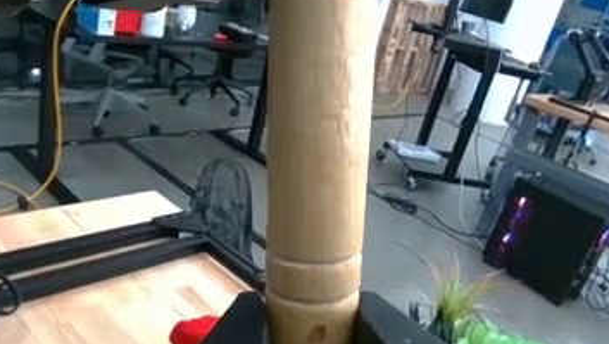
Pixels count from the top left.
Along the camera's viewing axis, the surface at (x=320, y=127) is 9.0 centimeters out.
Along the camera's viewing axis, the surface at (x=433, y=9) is 557.0 centimeters out.
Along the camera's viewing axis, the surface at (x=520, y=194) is 307.8 centimeters out.
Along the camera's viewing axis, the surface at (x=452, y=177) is 412.7 centimeters out.
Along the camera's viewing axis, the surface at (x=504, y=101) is 456.3 centimeters out.
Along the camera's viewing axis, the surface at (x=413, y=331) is 8.6 centimeters out.
